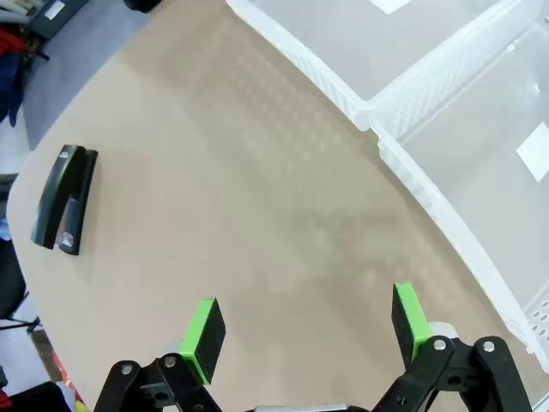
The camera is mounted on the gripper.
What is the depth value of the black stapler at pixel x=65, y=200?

27.3 centimeters

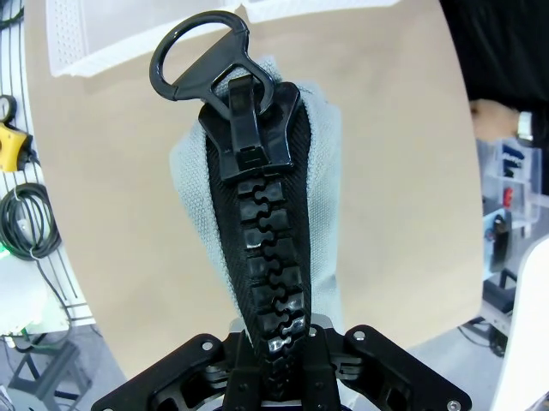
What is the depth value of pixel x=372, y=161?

37.1 centimeters

